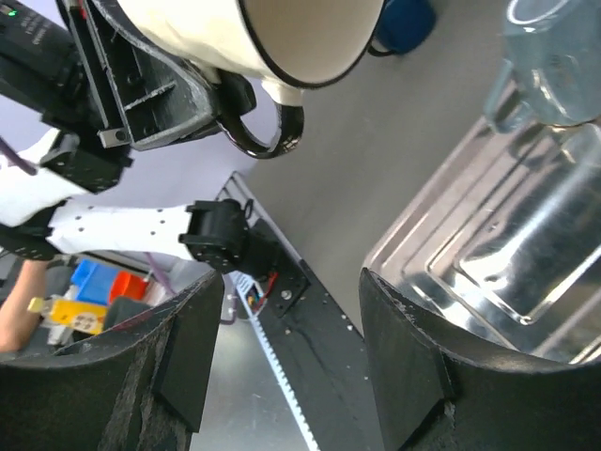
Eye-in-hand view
What about the grey-blue mug near (551, 61), within 30 inches of the jaw tips?
(1) No
(2) Yes
Answer: 2
